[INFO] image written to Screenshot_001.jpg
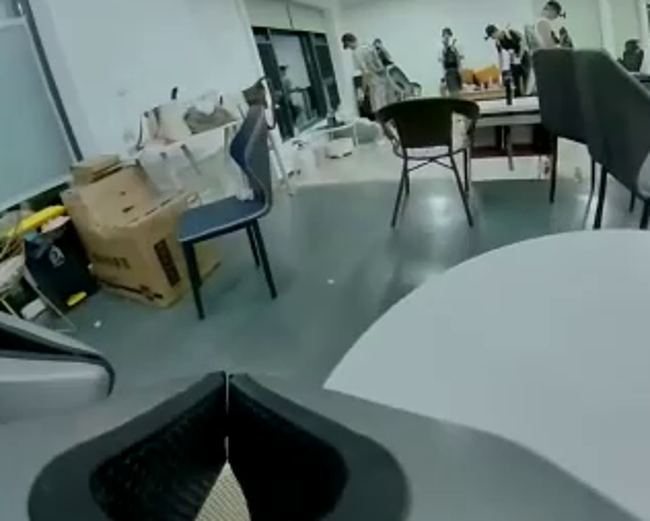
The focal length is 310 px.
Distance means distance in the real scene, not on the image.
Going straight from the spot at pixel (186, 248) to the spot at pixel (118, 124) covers 4.5 feet.
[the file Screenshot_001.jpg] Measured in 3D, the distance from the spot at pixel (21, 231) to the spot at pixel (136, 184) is 2.5 feet.
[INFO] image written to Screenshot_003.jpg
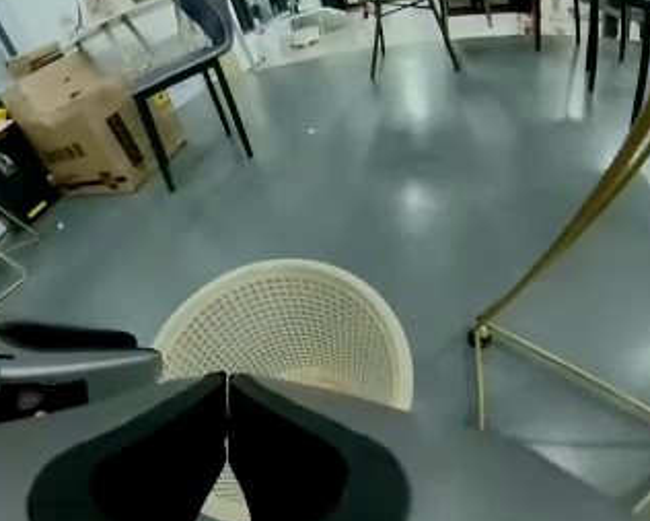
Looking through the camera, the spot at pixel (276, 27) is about 12.1 feet away.
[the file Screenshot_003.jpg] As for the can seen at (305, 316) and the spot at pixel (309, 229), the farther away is the spot at pixel (309, 229).
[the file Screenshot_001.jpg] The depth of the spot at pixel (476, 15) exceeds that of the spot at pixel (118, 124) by 9.7 feet.
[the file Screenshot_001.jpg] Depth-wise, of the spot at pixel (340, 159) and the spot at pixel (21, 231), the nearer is the spot at pixel (21, 231).
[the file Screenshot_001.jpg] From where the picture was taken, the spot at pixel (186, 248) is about 4.0 feet away.
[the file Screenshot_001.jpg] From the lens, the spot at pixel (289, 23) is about 13.9 feet away.
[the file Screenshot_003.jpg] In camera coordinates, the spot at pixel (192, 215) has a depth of 3.3 feet.
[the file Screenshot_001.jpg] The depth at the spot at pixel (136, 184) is 5.3 feet.
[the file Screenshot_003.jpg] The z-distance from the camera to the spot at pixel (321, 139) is 3.9 feet.
